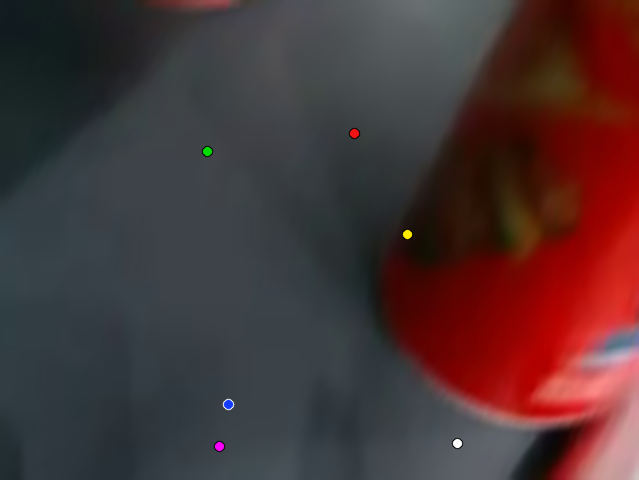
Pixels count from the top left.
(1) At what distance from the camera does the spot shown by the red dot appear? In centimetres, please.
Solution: around 27.8 cm
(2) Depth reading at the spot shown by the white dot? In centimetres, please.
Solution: around 22.9 cm
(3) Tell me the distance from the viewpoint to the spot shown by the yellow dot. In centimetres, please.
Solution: around 22.5 cm
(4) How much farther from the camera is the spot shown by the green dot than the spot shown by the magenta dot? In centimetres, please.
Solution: around 4.8 cm
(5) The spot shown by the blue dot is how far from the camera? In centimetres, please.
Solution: around 22.4 cm
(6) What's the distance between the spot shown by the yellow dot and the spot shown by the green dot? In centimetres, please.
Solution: around 6.9 cm
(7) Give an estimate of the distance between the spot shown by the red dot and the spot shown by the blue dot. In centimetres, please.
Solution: around 9.3 cm
